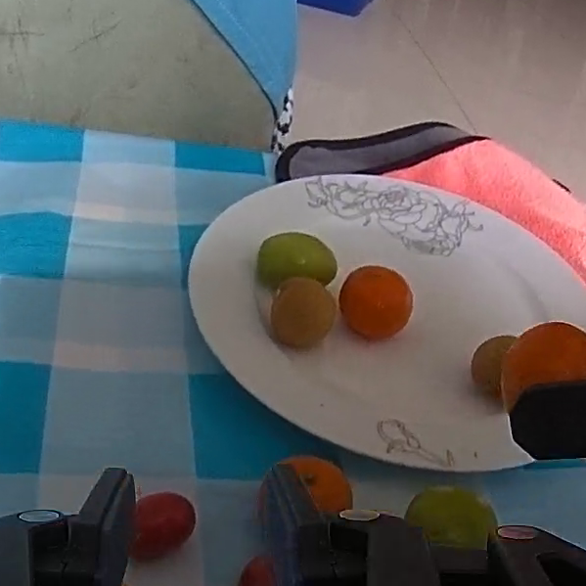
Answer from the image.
the small orange seen at x=376, y=297 broader than 2cm
[A] Yes
[B] No
A

Could you estimate how far the white plate seen at x=397, y=399 is from the camera?
[A] 51cm
[B] 29cm
B

